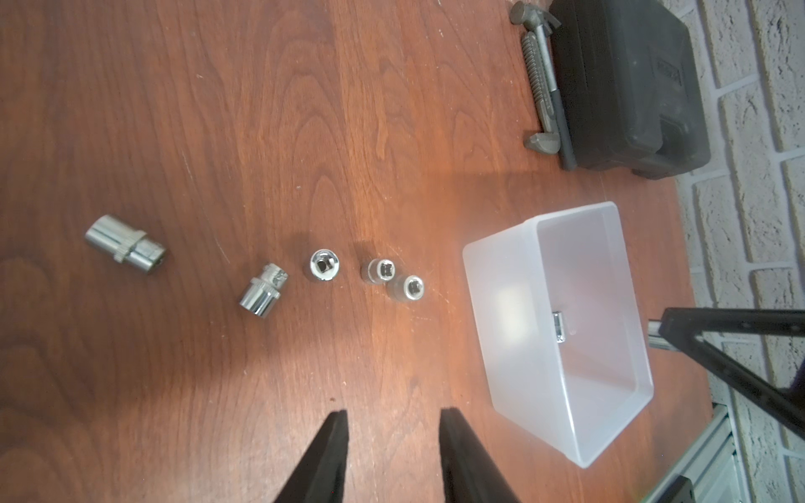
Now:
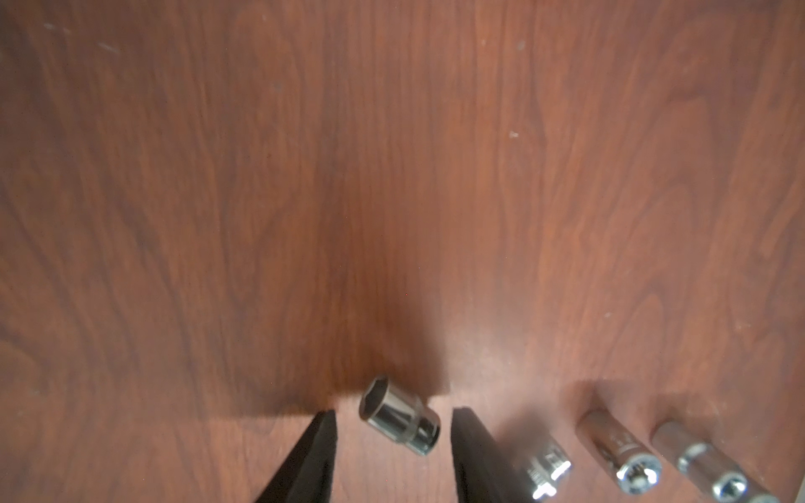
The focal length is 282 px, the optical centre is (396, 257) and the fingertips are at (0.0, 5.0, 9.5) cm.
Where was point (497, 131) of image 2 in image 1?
[187, 73]
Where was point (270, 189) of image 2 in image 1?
out of view
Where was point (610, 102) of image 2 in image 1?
[259, 69]
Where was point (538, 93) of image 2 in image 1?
[210, 57]
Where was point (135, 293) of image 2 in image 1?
out of view
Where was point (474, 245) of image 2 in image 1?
[184, 136]
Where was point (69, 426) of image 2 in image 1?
out of view
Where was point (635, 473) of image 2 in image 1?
[322, 262]
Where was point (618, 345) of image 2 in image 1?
[313, 208]
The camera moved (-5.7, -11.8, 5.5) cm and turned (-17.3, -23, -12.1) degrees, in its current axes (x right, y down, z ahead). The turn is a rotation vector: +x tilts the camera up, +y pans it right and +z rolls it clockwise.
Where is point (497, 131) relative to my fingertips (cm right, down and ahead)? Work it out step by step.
Match in image 1: (187, 73)
Lens distortion: small
With the camera's turn undone = (187, 73) rotated by (17.3, 23, 12.1) degrees = (347, -63)
Disparity in y = -63 - 131 = -194 px
Pixels from centre = -63 - 257 = -320 px
Depth = (focal length * move down - pixels from centre * move ahead) / disparity = (282 * (-11.8) - (-320) * 5.5) / (-194) = (-3327.6 - (-1760)) / (-194) = -1567.6 / (-194) = 8.1 cm
Right of the camera ~ 2.9 cm
Down from the camera ~ -3.4 cm
Offset = (right, down, depth) - fingertips = (2.9, -3.4, 8.1) - (0.0, 5.0, 9.5) = (2.9, -8.4, -1.4) cm
Between the fingers? no
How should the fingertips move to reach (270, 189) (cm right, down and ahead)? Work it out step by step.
Match in image 1: out of view, so can't triangulate
Depth ~ 8.4 cm
Right of the camera = (x - centre x) * depth / focal length = (270 - 396) * 8.4 / 282 = -3.8 cm
Down from the camera = (y - centre y) * depth / focal length = (189 - 257) * 8.4 / 282 = -2.0 cm
Offset = (right, down, depth) - fingertips = (-3.8, -2.0, 8.4) - (0.0, 5.0, 9.5) = (-3.8, -7.0, -1.1) cm
Between the fingers? no
